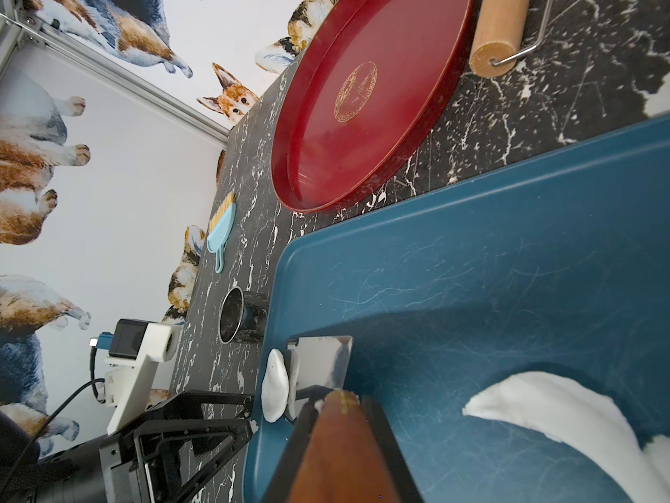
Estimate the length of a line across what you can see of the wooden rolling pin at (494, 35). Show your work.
Real size ≈ 2.9 cm
Endpoints: (475, 32), (520, 41)
Size in the image = √((520 − 475)² + (41 − 32)²) = 46 px
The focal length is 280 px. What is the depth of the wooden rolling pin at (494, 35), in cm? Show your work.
Distance from the camera = focal length × real size ÷ size in the image = 280 × 2.9 ÷ 46 = 17.7 cm
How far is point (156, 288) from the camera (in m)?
0.664
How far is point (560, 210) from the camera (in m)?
0.153
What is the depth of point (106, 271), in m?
0.603
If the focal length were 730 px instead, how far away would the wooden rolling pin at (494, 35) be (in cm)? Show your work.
Distance from the camera = focal length × real size ÷ size in the image = 730 × 2.9 ÷ 46 = 46.0 cm
